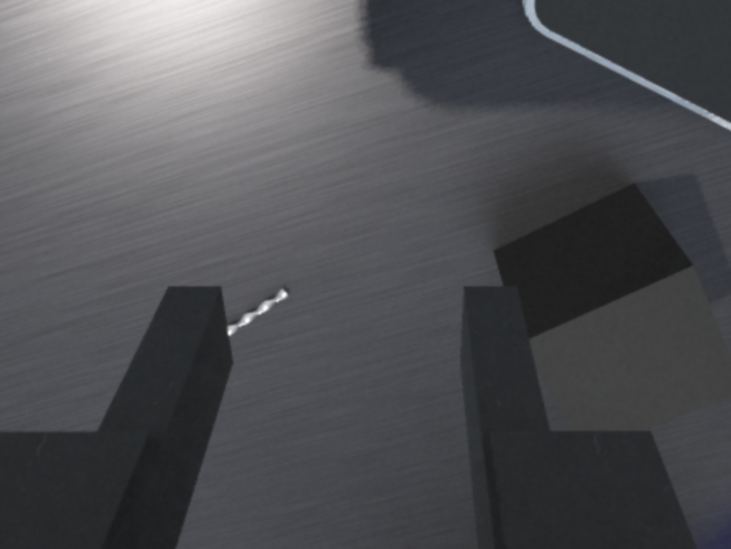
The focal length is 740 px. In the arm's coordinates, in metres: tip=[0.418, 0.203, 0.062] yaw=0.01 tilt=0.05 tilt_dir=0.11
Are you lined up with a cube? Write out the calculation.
Cube: pixel (618, 318)
Spot straight below the gripper: (354, 83)
Gap right in the image ≈ 0.072 m
Gap up in the image ≈ -0.053 m
Image right, in the arm's axes = (cos(yaw), sin(yaw)) = (cos(0.01), sin(0.01)) = (1.000, 0.010)
Image up, in the arm's axes = (-sin(yaw), cos(yaw)) = (-0.010, 1.000)
Move = gap right × image right + gap up × image up = 0.072 × (1.000, 0.010) + (-0.053) × (-0.010, 1.000) = (0.073, -0.052) m
Goal = tip + move = (0.418, 0.203) + (0.073, -0.052) = (0.491, 0.151) m
Length of the move = √(0.073² + (-0.052)²) = 0.090 m
Lined up (within 0.02 m)? 0.090 ≥ 0.02, so no
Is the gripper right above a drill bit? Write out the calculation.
Drill bit: pixel (258, 310)
Spot straight below the gripper: (354, 83)
Gap right in the image ≈ -0.037 m
Gap up in the image ≈ -0.080 m
Image right, in the arm's axes = (cos(yaw), sin(yaw)) = (cos(0.01), sin(0.01)) = (1.000, 0.010)
Image up, in the arm's axes = (-sin(yaw), cos(yaw)) = (-0.010, 1.000)
Move = gap right × image right + gap up × image up = -0.037 × (1.000, 0.010) + (-0.080) × (-0.010, 1.000) = (-0.036, -0.080) m
Goal = tip + move = (0.418, 0.203) + (-0.036, -0.080) = (0.382, 0.123) m
Length of the move = √((-0.036)² + (-0.080)²) = 0.088 m
Lined up (within 0.02 m)? 0.088 ≥ 0.02, so no
